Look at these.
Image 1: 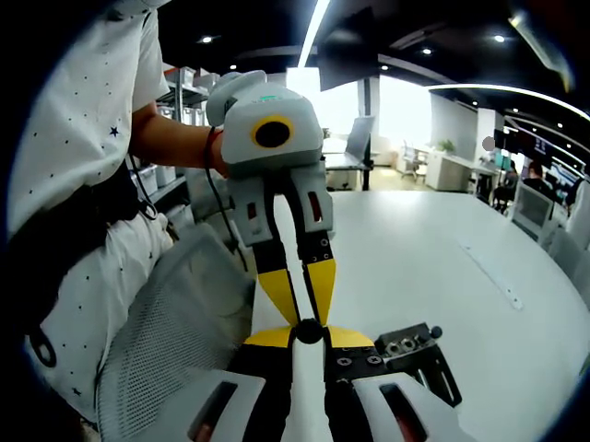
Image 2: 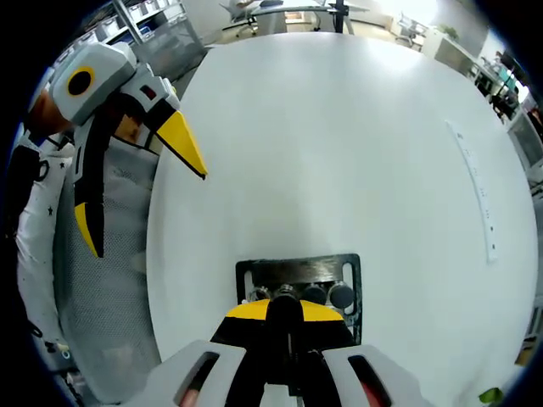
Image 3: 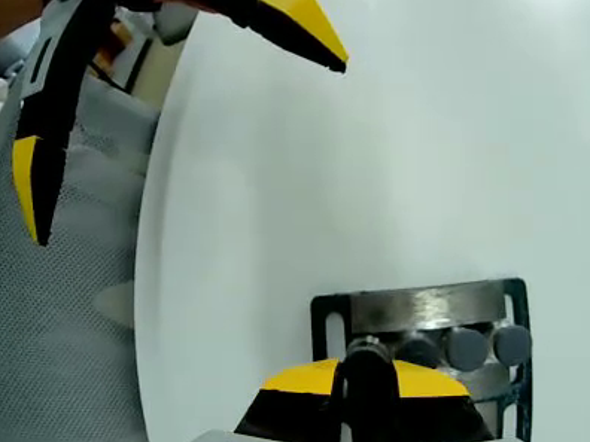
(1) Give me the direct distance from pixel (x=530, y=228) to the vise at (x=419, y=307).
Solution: ~0.110 m
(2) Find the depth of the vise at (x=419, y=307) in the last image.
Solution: Looks like 0.141 m.
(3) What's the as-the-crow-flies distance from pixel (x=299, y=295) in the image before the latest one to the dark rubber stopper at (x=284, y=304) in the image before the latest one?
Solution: Just about 0.039 m.
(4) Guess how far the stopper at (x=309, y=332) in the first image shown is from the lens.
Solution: About 0.107 m.
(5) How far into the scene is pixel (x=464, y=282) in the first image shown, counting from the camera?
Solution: Somewhere near 0.340 m.
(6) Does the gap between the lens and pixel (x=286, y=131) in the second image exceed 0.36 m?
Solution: no
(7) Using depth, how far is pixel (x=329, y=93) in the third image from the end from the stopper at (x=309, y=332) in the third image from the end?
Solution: Roughly 4.859 m in a straight line.
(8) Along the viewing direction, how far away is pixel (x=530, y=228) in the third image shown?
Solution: 0.171 m from the camera.
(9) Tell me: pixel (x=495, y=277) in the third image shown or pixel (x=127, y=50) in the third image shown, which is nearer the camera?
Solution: Going with pixel (x=495, y=277) in the third image shown.
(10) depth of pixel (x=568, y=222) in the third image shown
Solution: Maybe 0.162 m.
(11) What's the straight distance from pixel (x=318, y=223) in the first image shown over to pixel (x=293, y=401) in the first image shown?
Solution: That's roughly 0.235 m.
